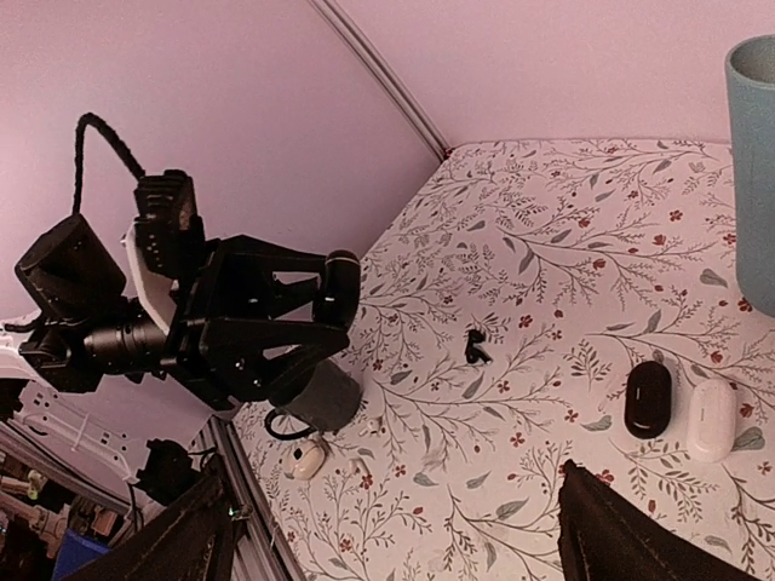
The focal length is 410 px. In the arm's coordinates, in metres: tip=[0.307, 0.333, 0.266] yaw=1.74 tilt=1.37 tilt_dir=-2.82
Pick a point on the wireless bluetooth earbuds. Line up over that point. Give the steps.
Wireless bluetooth earbuds: pixel (476, 346)
Spot straight below the gripper: (598, 574)
Gap right in the picture ≈ -0.063 m
Gap up in the picture ≈ 0.268 m
Picture right, in the arm's axes = (cos(yaw), sin(yaw)) = (cos(1.74), sin(1.74)) = (-0.168, 0.986)
Picture up, in the arm's axes = (-sin(yaw), cos(yaw)) = (-0.986, -0.168)
Move = gap right · picture right + gap up · picture up = -0.063 · (-0.168, 0.986) + 0.268 · (-0.986, -0.168) = (-0.254, -0.107) m
New position = tip + move = (0.307, 0.333) + (-0.254, -0.107) = (0.053, 0.226) m
Distance to move = √((-0.254)² + (-0.107)²) = 0.276 m
Lined up before the move (within 0.02 m)? 0.276 ≥ 0.02, so no
